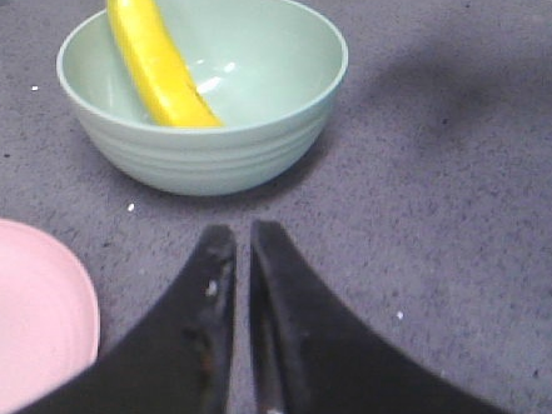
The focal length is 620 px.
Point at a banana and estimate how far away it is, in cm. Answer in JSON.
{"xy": [172, 99], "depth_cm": 43.7}
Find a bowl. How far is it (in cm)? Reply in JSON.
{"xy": [267, 59], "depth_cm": 50.6}
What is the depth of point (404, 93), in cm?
55.0
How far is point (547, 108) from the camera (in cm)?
53.3
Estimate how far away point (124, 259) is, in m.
0.389
